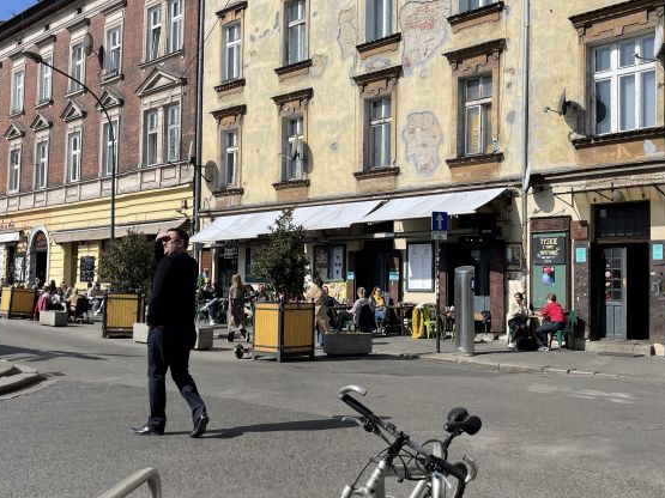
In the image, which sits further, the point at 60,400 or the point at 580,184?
the point at 580,184

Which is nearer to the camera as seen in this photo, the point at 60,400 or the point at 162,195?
the point at 60,400

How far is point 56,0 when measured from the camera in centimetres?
4088

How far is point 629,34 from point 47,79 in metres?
31.2

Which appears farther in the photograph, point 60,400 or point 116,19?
point 116,19

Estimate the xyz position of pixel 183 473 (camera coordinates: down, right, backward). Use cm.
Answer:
(176, -116, -687)

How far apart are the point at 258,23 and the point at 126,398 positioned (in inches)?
811

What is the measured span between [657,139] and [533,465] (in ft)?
40.7

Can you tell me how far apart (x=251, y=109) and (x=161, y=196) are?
595 cm

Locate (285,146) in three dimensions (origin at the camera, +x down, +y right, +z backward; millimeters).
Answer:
(-3326, -1509, -28271)

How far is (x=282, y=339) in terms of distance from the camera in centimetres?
1704

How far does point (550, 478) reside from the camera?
21.9 feet

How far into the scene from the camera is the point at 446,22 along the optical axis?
22.7 meters

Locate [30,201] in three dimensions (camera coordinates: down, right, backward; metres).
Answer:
(-2.29, -14.58, -42.68)

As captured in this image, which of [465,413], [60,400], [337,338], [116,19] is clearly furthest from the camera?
[116,19]

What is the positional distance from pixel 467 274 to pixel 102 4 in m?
25.5

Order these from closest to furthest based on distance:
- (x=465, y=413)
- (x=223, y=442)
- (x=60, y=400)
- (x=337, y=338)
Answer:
(x=465, y=413) < (x=223, y=442) < (x=60, y=400) < (x=337, y=338)

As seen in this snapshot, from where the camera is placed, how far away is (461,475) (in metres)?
3.56

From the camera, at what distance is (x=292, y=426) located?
894cm

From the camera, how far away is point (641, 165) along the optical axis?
17.9 metres

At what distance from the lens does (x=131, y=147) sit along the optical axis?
3495 centimetres

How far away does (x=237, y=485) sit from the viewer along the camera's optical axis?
651 centimetres

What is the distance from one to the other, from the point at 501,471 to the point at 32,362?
36.2 ft
